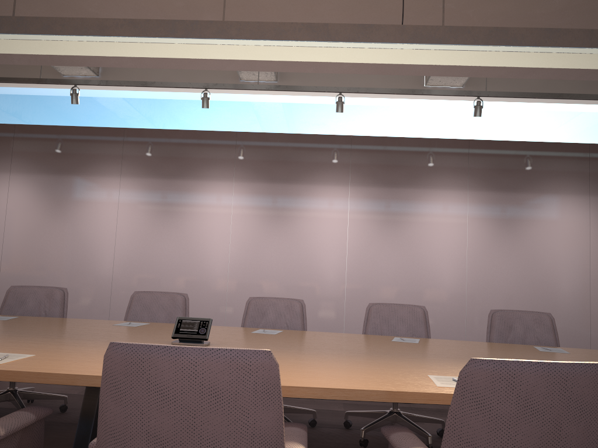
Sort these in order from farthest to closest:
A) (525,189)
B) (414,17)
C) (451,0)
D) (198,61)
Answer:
(525,189) → (198,61) → (414,17) → (451,0)

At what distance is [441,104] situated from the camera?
727 cm

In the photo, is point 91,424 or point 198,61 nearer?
point 91,424

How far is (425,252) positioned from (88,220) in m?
4.53

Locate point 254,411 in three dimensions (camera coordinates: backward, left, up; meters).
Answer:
(-1.40, 0.12, -0.51)

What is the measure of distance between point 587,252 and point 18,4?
676cm

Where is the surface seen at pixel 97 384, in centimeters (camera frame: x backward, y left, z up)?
(-189, 74, -59)

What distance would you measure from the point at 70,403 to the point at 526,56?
4.20m

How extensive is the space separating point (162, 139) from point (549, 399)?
6432 mm

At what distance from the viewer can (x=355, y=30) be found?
2.84 m

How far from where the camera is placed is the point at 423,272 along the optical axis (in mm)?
6734

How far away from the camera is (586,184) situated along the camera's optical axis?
22.1 feet

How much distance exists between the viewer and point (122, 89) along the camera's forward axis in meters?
7.48

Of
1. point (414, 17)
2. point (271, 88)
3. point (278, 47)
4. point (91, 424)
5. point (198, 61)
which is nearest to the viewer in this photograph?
point (91, 424)

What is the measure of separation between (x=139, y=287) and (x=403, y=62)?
5085mm

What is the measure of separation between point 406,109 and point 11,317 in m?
5.55

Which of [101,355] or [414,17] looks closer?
[101,355]

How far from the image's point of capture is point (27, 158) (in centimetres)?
715

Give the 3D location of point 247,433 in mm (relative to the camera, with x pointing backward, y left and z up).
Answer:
(-1395, 139, -566)

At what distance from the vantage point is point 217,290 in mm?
6845

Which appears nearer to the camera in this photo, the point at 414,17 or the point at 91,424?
the point at 91,424

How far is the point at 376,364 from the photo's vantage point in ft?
7.98

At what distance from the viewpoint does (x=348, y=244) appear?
6.82m
